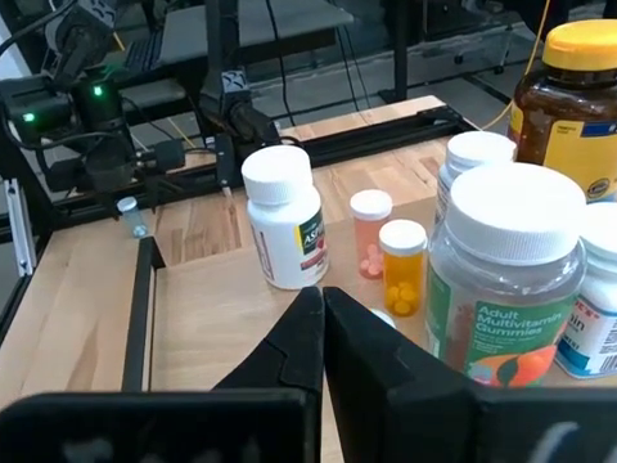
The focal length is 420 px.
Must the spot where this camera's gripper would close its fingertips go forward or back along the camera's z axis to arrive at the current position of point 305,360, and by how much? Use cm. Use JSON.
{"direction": "back", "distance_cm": 4.3}

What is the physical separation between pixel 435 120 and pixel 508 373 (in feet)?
2.144

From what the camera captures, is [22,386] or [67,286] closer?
[22,386]

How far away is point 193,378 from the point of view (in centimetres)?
25.4

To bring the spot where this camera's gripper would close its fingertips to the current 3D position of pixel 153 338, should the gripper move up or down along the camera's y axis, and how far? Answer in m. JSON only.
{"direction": "down", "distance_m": 0.056}

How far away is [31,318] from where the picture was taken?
1.724 feet

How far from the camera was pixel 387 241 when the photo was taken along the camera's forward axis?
0.238 metres

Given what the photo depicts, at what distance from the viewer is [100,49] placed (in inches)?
18.18

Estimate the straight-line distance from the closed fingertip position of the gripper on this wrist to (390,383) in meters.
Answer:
0.050

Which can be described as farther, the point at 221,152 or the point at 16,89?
the point at 221,152

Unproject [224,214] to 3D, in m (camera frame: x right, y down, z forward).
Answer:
(-0.134, -0.027, 0.654)

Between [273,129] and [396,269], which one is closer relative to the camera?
[396,269]

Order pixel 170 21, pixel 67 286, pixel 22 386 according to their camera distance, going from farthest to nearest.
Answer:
1. pixel 170 21
2. pixel 67 286
3. pixel 22 386

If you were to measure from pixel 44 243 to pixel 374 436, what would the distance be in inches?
29.41

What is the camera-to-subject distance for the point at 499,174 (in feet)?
0.593

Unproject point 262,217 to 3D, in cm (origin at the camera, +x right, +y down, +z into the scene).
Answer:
(-2.9, -0.9, 26.4)

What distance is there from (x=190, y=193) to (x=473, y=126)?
50.0 centimetres

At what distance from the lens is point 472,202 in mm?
169

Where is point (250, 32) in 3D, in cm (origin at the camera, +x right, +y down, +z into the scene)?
(-14.3, -48.4, 100.4)

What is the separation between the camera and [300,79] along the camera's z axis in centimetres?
354.3

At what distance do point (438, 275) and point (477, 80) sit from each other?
11.091ft

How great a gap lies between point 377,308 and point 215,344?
0.111 metres

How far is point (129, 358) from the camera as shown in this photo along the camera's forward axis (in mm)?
229

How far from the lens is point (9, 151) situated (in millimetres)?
604

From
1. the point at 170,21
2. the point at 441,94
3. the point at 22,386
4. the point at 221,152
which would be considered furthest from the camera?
the point at 441,94

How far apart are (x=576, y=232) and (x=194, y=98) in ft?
3.183

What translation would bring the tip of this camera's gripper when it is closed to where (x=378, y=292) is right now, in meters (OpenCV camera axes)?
(0.043, 0.024, 0.182)
